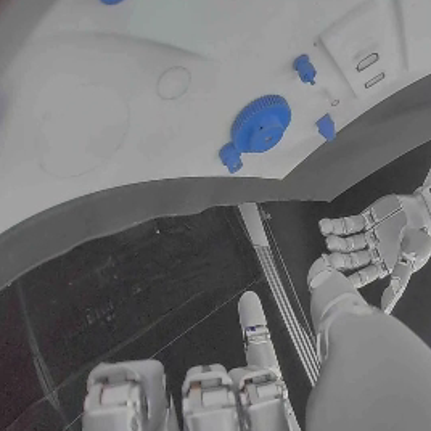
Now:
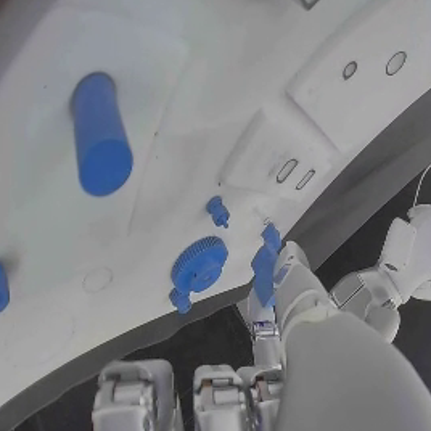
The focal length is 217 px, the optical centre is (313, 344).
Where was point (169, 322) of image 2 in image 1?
[204, 188]
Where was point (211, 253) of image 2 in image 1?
[278, 113]
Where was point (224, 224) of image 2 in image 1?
[309, 80]
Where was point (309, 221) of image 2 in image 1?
[353, 132]
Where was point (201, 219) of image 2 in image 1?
[284, 72]
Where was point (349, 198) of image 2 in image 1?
[390, 125]
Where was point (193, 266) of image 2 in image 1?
[261, 117]
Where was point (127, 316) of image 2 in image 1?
[176, 154]
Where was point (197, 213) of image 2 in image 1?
[285, 62]
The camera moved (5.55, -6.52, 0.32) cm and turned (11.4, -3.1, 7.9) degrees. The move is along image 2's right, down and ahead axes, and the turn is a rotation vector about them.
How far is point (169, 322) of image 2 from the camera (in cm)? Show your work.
In image 1: (204, 188)
Lens distortion: too large to triangulate
Estimated depth ≈ 26.2 cm
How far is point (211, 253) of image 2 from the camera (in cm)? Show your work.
In image 1: (278, 113)
Lens distortion: too large to triangulate
Estimated depth ≈ 18.8 cm
